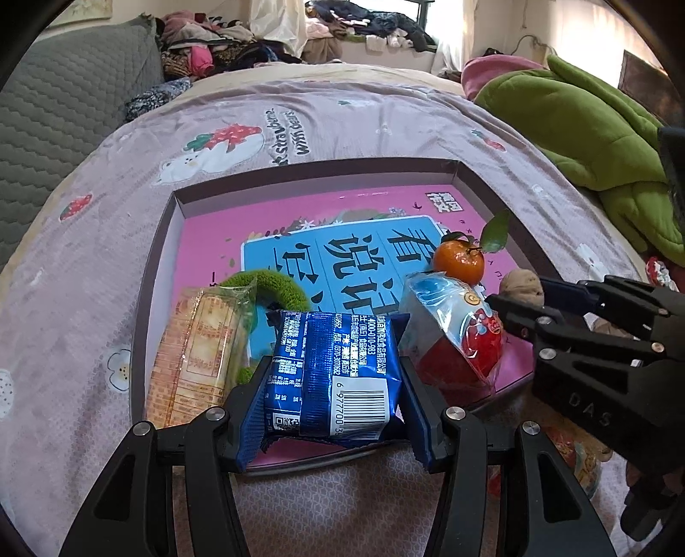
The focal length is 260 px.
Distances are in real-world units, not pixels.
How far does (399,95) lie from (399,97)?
0.029 metres

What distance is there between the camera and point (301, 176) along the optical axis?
0.227 m

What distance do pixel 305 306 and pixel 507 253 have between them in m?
0.188

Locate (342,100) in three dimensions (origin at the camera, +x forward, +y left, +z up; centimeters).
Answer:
(42.3, -0.7, 38.4)

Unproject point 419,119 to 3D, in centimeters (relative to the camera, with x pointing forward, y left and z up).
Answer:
(38.2, -14.5, 31.2)

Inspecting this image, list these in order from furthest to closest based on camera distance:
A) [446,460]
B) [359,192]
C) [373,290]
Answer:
[359,192] > [373,290] > [446,460]

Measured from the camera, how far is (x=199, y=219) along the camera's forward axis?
0.696 ft

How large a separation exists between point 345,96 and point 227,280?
50.7 centimetres

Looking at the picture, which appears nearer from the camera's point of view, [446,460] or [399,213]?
[446,460]

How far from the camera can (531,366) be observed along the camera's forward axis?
0.147 metres

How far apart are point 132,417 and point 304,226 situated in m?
0.183

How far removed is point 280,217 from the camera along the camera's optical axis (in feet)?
0.710

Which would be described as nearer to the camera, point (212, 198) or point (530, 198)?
point (212, 198)

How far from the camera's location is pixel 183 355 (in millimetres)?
100

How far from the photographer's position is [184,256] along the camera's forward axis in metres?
0.188

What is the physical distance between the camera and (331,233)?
0.207 m

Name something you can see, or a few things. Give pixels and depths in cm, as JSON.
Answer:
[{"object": "pink tray", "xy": [460, 174], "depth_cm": 24.9}, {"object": "blue foil snack packet", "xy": [332, 377], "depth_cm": 9.7}]

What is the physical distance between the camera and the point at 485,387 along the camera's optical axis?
0.342 ft
